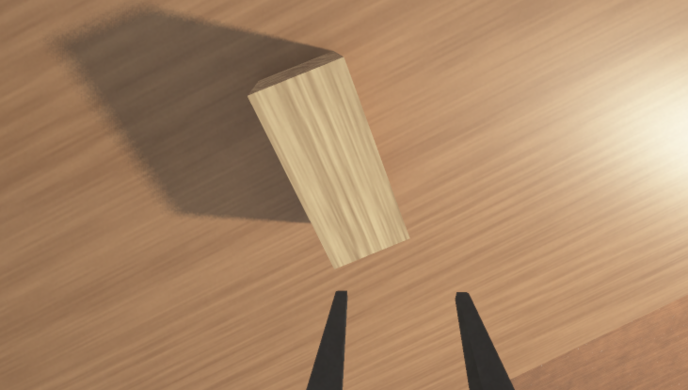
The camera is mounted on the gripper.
Prompt: distance from camera to the block at pixel (330, 157)?
Response: 0.192 m

Prompt: Please determine whether the spot at pixel (578, 147) is closer to the camera than the spot at pixel (416, 294).
Response: yep

Prompt: How far is the spot at pixel (539, 359) from where the picture was taken?
Response: 0.365 m

Prompt: Depth estimate for the spot at pixel (280, 8), please.
Response: 0.210 m

